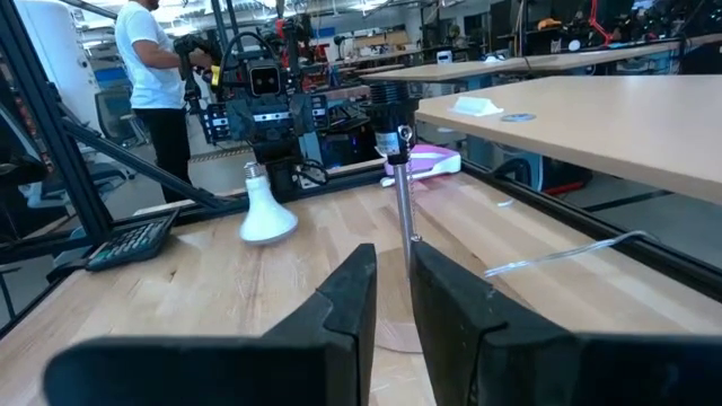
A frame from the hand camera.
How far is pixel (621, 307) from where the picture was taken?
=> 315 millimeters
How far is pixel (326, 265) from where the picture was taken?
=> 489 millimeters
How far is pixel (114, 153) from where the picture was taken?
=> 664 millimeters
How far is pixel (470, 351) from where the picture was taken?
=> 60 millimeters
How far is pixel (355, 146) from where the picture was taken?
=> 2304 millimeters
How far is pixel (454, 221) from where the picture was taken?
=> 549 millimeters
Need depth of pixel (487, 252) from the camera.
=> 444 millimeters
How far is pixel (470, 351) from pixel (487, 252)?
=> 409 millimeters
